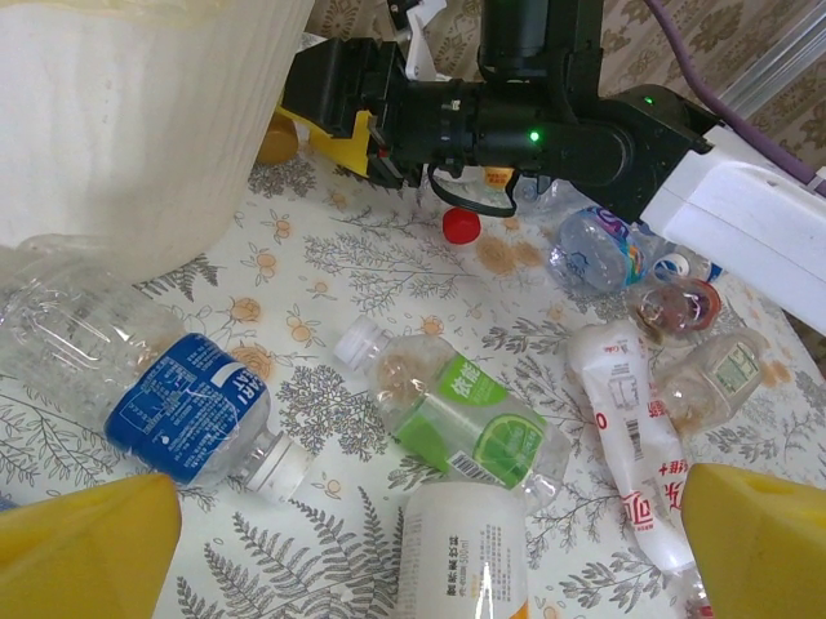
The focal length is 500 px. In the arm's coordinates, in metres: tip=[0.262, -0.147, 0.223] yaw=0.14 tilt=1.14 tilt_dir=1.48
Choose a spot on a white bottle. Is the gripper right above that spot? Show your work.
White bottle: pixel (462, 540)
Where the gripper would land: (238, 607)
Error right in the picture ≈ 0.087 m
Error up in the picture ≈ 0.026 m
Picture right, in the arm's axes = (cos(yaw), sin(yaw)) = (cos(0.14), sin(0.14)) = (0.990, 0.140)
Picture up, in the arm's axes = (-sin(yaw), cos(yaw)) = (-0.140, 0.990)
Move = error right × picture right + error up × picture up = 0.087 × (0.990, 0.140) + 0.026 × (-0.140, 0.990) = (0.082, 0.038) m
Goal = tip + move = (0.262, -0.147) + (0.082, 0.038) = (0.344, -0.109) m
Length of the move = √(0.082² + 0.038²) = 0.090 m
Lined up (within 0.02 m)? 0.090 ≥ 0.02, so no
